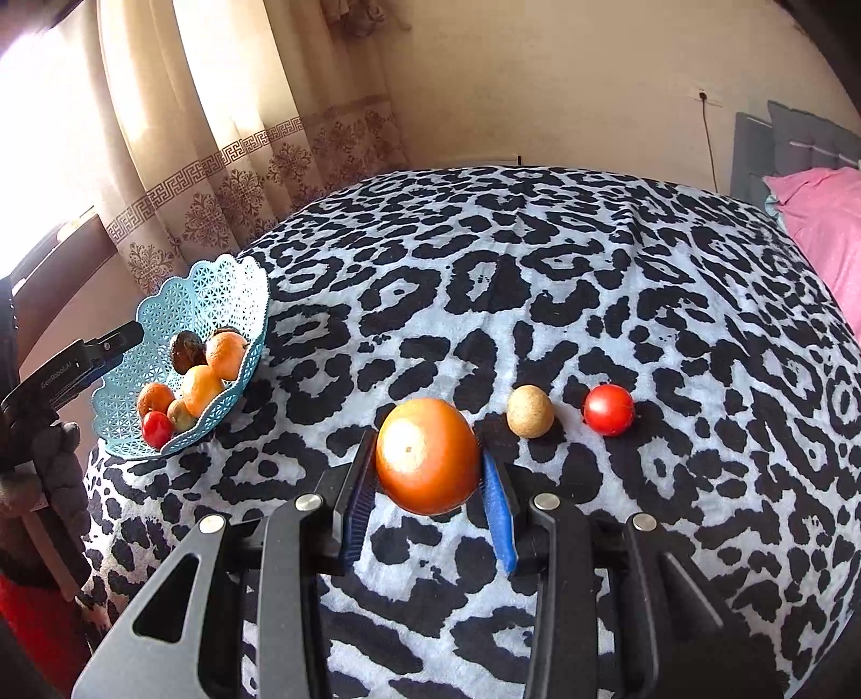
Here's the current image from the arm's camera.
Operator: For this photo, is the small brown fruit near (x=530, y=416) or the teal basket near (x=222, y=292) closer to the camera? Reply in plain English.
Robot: Going with the small brown fruit.
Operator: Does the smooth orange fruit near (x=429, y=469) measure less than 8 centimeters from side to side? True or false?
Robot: true
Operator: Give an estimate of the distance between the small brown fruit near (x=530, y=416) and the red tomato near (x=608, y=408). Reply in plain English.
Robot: Just about 4 centimeters.
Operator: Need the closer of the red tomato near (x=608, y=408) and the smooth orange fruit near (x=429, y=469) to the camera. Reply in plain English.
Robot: The smooth orange fruit is nearer the lens.
